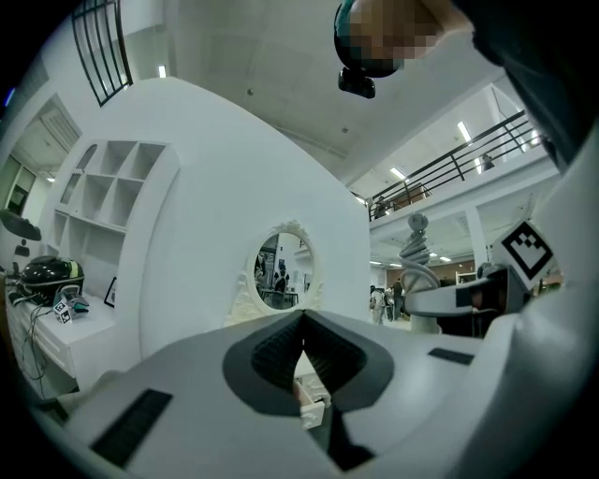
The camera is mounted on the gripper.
What is the depth value of the spot at (260, 312), in centimeters?
around 83 centimetres
Depth to the spot at (289, 205), please. Measure in centimeters.
around 114 centimetres
Which is the more distant of the spot at (245, 116) and the spot at (309, 147)?
the spot at (309, 147)
The spot at (352, 255) or the spot at (268, 119): which one is nearer the camera?
the spot at (352, 255)
the depth at the spot at (350, 310), in centimeters?
around 113 centimetres
So how far is the spot at (260, 312) from the spot at (350, 310), in centimeters?
around 78 centimetres
